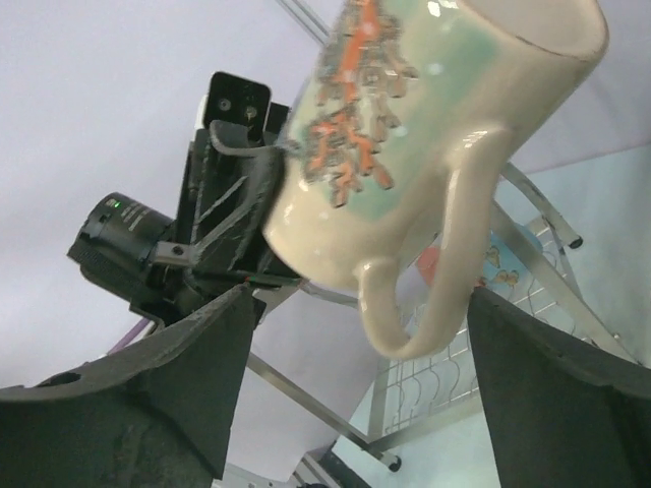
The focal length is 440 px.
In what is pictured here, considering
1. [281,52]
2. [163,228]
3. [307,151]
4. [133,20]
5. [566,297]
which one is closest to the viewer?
[307,151]

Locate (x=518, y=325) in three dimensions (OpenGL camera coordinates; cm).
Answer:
(4.6, -2.0, -10.1)

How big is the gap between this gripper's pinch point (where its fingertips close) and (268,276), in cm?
9.8

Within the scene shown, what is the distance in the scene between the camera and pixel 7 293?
740 millimetres

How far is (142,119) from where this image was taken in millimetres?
830

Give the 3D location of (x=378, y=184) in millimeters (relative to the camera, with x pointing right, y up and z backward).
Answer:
(19, 21, -152)

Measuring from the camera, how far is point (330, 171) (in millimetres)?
161

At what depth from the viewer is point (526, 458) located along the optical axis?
9.3 cm

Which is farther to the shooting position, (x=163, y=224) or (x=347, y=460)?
(x=347, y=460)

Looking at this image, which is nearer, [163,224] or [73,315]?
[163,224]

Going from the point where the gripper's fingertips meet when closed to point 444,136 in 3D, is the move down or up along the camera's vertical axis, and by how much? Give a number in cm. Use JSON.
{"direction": "up", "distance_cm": 4.9}

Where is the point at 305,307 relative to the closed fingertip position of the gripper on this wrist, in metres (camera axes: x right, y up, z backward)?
(-0.051, -0.116, -0.776)

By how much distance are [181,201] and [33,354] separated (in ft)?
2.131

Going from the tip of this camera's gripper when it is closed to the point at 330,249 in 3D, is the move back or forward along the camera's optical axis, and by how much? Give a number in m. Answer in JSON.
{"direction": "forward", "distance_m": 0.033}

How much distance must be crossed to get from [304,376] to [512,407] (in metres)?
0.853

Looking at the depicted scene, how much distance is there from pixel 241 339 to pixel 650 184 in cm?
74.0

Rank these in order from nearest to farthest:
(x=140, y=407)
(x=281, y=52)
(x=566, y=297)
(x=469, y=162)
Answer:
(x=140, y=407)
(x=469, y=162)
(x=566, y=297)
(x=281, y=52)

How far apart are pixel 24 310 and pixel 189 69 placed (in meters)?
0.511

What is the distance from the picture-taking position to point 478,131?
4.98 inches

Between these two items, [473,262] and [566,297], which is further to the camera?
[566,297]

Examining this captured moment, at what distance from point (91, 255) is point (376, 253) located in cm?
21.7

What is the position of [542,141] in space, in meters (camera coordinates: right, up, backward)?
(0.437, 0.206, -0.843)

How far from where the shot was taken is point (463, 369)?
2.171ft

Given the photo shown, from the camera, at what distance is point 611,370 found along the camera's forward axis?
74 millimetres

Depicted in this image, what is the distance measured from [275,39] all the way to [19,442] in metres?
0.997

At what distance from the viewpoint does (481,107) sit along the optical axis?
0.396 ft

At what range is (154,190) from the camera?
0.830 meters
